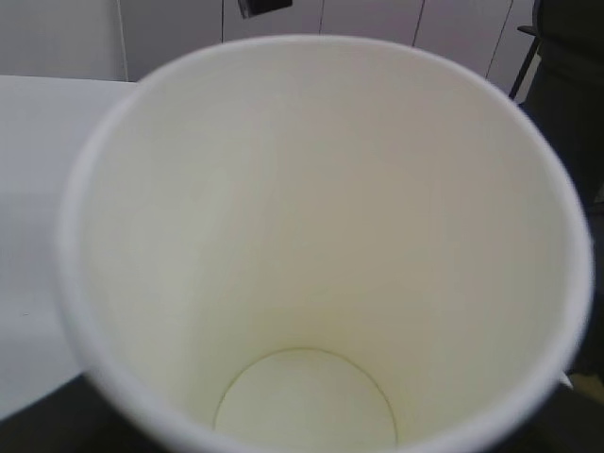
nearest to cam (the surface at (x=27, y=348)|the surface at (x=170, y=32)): surface at (x=27, y=348)
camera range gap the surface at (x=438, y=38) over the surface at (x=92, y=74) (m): 0.164
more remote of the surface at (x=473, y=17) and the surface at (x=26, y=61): surface at (x=473, y=17)
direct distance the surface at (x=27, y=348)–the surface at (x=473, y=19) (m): 1.137
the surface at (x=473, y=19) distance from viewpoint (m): 1.107
